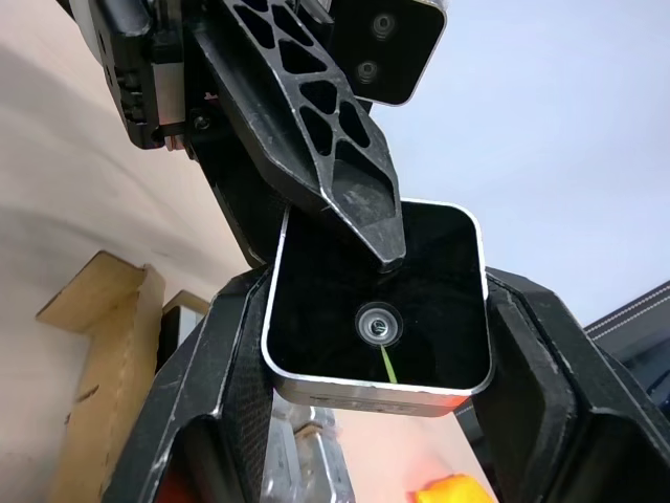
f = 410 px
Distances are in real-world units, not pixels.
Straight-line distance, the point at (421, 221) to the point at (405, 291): 16 millimetres.
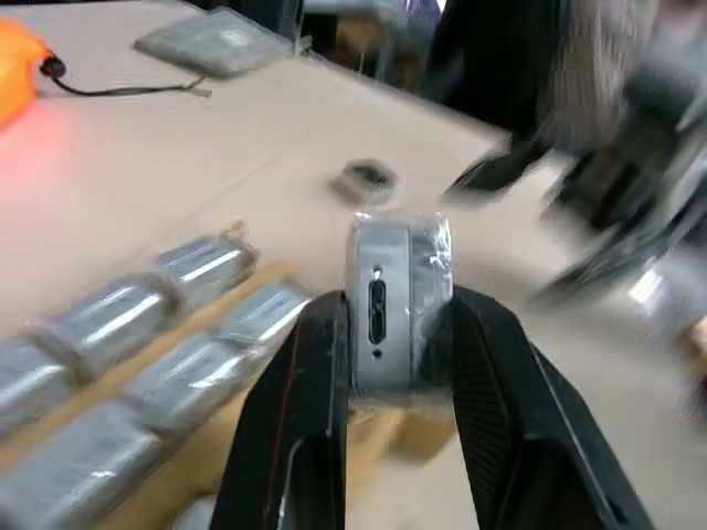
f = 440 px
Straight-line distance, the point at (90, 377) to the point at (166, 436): 42 millimetres.
